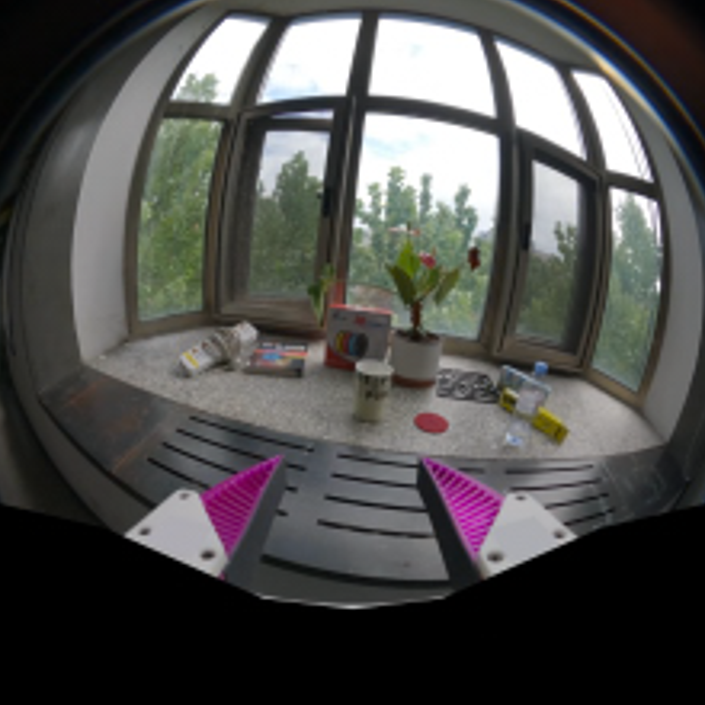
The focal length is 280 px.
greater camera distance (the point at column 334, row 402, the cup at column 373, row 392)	the point at column 334, row 402
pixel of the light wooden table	no light wooden table in this image
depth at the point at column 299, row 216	112.1 cm
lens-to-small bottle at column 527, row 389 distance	56.3 cm
